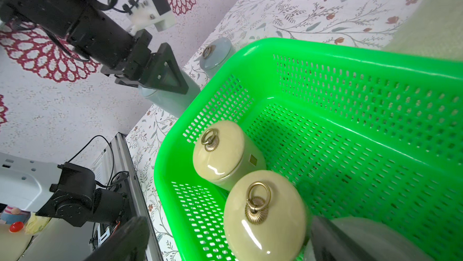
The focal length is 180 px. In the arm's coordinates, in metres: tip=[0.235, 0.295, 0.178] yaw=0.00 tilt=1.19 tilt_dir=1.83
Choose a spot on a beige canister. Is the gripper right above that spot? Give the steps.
Beige canister: pixel (263, 227)
Where the gripper would land: (276, 243)
Gap right in the picture ≈ -0.008 m
Gap up in the picture ≈ 0.011 m
Picture right, in the arm's axes = (cos(yaw), sin(yaw)) = (cos(0.00), sin(0.00)) = (1.000, 0.000)
Picture up, in the arm's axes = (-sin(yaw), cos(yaw)) = (0.000, 1.000)
Move = gap right × picture right + gap up × picture up = -0.008 × (1.000, 0.000) + 0.011 × (0.000, 1.000) = (-0.008, 0.011) m
New position = tip + move = (0.235, 0.295) + (-0.008, 0.011) = (0.227, 0.306) m
Distance to move = √((-0.008)² + 0.011²) = 0.014 m
Lined up (within 0.02 m)? 0.014 < 0.02, so yes
